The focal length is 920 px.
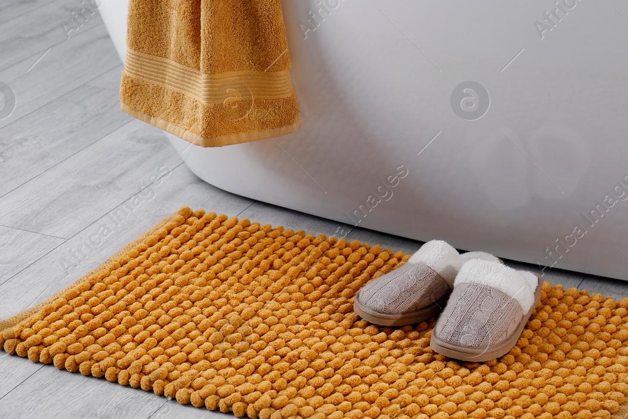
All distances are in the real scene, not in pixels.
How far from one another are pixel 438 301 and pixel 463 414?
253mm

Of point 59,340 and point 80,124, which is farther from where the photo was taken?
point 80,124

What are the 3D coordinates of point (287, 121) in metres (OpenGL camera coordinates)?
(-0.04, 0.14, -1.50)

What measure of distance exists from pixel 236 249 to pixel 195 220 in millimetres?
121

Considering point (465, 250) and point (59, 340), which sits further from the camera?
point (465, 250)

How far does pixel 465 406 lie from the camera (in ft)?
3.92

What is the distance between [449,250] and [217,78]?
45cm

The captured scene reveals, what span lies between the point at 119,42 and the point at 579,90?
85cm

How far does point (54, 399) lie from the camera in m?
1.24

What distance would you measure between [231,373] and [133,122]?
36.0 inches

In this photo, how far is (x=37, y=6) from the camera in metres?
2.65

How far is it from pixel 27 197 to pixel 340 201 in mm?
596

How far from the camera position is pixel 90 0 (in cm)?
269

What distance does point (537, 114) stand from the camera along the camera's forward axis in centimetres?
134

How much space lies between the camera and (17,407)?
1225 mm

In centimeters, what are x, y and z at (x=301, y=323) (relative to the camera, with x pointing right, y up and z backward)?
(-2, -17, -138)

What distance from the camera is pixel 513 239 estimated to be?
4.97ft

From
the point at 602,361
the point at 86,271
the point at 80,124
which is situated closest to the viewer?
the point at 602,361

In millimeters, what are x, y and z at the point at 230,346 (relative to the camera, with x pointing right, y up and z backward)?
(-120, -197, -1330)

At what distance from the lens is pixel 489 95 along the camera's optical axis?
1.35 meters

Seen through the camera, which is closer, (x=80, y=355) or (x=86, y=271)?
(x=80, y=355)

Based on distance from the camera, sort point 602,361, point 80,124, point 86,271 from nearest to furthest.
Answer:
point 602,361, point 86,271, point 80,124

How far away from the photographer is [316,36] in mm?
1434
